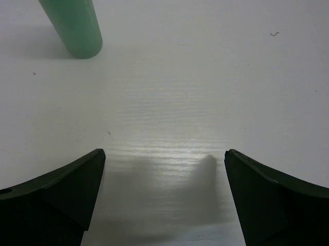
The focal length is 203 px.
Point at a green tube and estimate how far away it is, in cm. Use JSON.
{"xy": [74, 26], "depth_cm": 13.6}
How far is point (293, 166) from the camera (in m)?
0.168
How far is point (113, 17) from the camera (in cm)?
17.5
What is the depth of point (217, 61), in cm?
18.1
